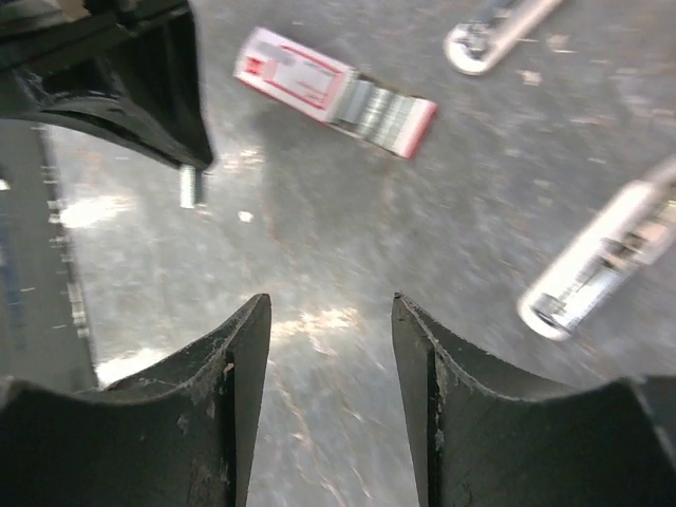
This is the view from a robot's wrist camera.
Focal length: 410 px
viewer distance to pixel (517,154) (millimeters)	253
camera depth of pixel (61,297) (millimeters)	325
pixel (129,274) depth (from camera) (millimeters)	313
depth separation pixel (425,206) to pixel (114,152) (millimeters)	48
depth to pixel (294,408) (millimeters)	288
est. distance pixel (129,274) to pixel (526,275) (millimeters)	281
